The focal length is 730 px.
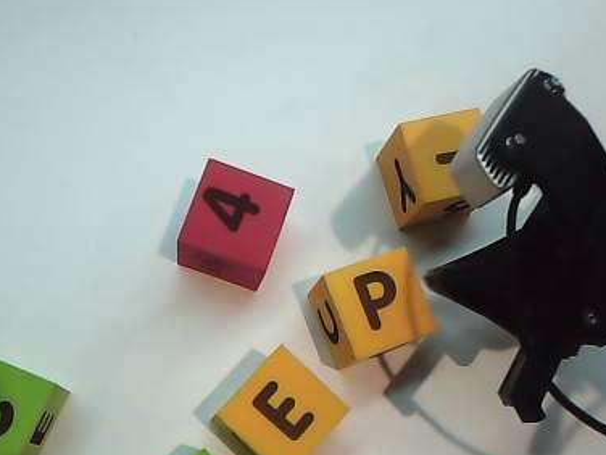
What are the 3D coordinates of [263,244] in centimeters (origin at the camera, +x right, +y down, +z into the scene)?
(-2.1, 0.9, 39.3)

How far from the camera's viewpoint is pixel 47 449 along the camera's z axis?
0.390 metres

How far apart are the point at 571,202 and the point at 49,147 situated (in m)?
0.295

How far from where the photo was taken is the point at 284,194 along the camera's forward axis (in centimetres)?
40.4

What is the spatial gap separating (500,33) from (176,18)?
220mm

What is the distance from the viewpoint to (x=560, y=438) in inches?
17.34

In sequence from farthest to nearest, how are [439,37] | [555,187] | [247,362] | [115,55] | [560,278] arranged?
[439,37], [115,55], [247,362], [560,278], [555,187]

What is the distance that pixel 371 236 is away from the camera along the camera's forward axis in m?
0.459

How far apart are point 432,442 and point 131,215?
0.738ft

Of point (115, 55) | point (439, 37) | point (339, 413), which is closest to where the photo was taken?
point (339, 413)

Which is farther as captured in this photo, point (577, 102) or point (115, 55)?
point (577, 102)

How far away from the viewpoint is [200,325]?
1.393 feet

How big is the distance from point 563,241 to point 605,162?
0.039 metres

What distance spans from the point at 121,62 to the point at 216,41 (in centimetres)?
6.2

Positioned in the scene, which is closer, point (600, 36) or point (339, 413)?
point (339, 413)

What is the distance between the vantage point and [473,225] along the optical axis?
474 mm

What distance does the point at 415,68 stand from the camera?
0.500m

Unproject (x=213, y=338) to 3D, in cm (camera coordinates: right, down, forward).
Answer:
(-5.2, 6.5, 42.3)

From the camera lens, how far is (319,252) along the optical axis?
1.478 ft

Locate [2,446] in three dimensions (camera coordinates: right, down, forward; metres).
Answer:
(-0.143, 0.104, 0.340)

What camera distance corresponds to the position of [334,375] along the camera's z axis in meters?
0.429

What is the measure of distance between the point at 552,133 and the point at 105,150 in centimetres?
25.9

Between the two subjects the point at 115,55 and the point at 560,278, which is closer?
the point at 560,278
